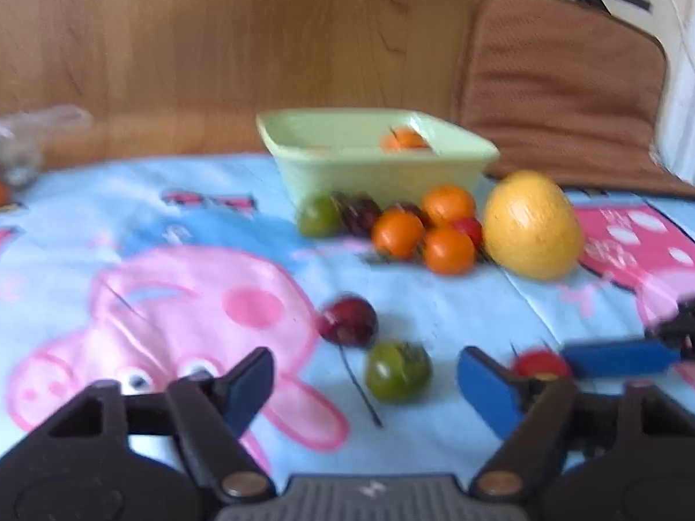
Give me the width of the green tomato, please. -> roughly 2.6 cm
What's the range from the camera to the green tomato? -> roughly 16.1 cm
